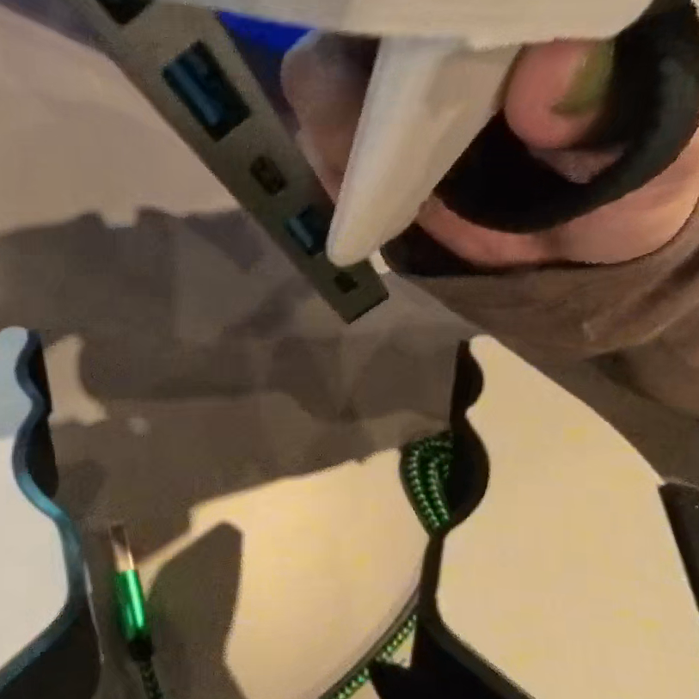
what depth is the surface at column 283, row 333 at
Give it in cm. around 23.1 cm
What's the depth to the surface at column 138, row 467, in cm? around 19.0 cm
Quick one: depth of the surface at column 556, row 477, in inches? around 3.6 in
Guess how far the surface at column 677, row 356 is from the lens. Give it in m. around 0.235 m
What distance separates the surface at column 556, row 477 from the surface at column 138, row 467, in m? around 0.132 m
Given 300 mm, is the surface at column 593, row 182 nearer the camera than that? yes
